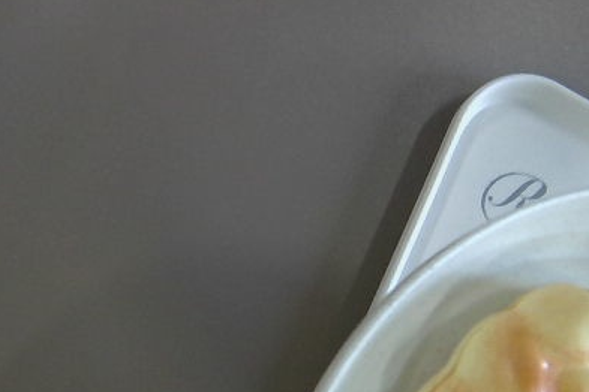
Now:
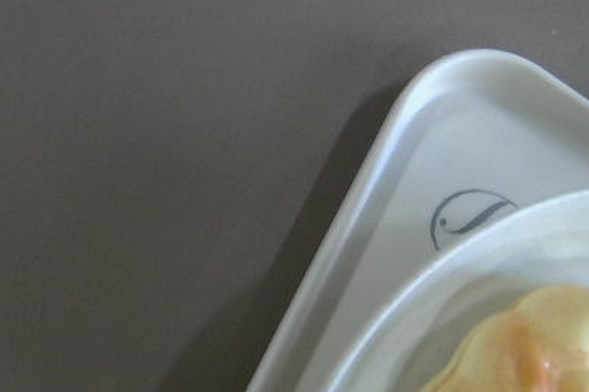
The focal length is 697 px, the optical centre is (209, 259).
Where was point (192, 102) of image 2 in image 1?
[316, 134]
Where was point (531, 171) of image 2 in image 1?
[554, 155]
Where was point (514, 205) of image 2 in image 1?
[543, 181]
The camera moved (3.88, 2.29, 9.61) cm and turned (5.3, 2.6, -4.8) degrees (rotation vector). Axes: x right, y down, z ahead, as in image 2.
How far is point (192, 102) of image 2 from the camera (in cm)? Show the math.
In image 1: (316, 134)
Lens distortion: small
Without the rotation = (316, 134) rotated by (-5.3, -2.6, 4.8) degrees = (290, 208)
Shift in y = 208 - 102 = 106 px
Pixels from centre = 208 - 259 = -51 px
Depth = (focal length · move down - pixels from centre · move ahead) / shift = (697 · 2.29 - (-51) · 9.61) / 106 = (1596.13 - (-490.11)) / 106 = 2086.24 / 106 = 19.7 cm
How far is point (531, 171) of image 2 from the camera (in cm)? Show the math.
In image 1: (554, 155)
Lens distortion: small
Without the rotation = (554, 155) rotated by (-5.3, -2.6, 4.8) degrees = (518, 249)
Shift in y = 249 - 171 = 78 px
Pixels from centre = 249 - 259 = -10 px
Depth = (focal length · move down - pixels from centre · move ahead) / shift = (697 · 2.29 - (-10) · 9.61) / 78 = (1596.13 - (-96.1)) / 78 = 1692.23 / 78 = 21.7 cm
